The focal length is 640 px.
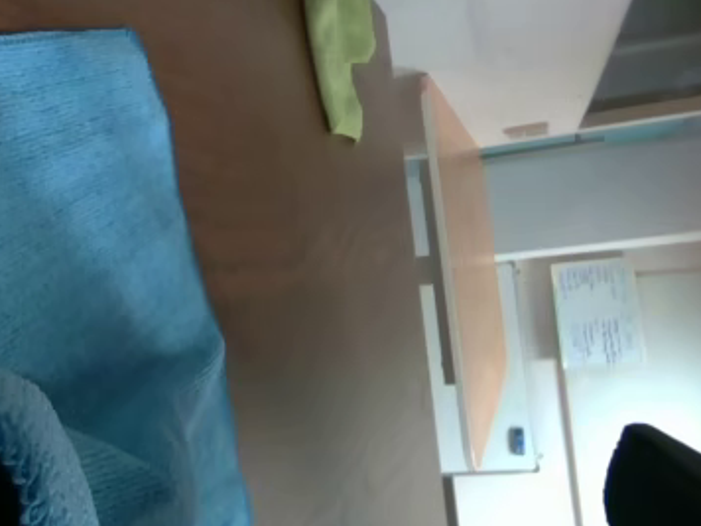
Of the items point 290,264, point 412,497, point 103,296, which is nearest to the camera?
point 103,296

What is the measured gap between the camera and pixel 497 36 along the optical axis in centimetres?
117.4

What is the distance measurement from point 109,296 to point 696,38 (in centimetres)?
154.7

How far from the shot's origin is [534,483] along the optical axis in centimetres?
366.7

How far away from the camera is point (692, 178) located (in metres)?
3.324

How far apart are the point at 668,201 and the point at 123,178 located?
355.6cm

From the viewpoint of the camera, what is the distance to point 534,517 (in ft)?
12.035

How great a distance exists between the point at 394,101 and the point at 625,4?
1.611 feet

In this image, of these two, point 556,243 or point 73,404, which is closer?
point 73,404

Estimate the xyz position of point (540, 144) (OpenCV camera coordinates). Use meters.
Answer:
(1.011, -0.637, 3.470)

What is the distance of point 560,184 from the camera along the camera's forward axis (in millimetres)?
3486

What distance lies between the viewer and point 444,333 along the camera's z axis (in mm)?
1344

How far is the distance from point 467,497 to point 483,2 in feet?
10.701

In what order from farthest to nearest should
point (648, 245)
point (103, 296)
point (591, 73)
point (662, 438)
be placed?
1. point (648, 245)
2. point (591, 73)
3. point (103, 296)
4. point (662, 438)

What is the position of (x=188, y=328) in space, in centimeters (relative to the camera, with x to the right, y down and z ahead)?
(-8.0, 3.2, 31.0)

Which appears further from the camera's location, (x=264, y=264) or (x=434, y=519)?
(x=434, y=519)

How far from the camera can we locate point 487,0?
988 millimetres

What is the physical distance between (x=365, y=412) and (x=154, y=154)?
40.5cm

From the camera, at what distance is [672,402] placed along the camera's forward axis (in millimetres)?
3535

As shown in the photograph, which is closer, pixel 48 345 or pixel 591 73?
pixel 48 345

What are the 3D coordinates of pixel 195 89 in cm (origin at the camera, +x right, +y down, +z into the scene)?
(-8.7, -9.7, 34.9)

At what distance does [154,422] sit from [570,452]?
373.0cm

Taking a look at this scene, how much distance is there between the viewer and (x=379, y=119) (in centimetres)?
83.1
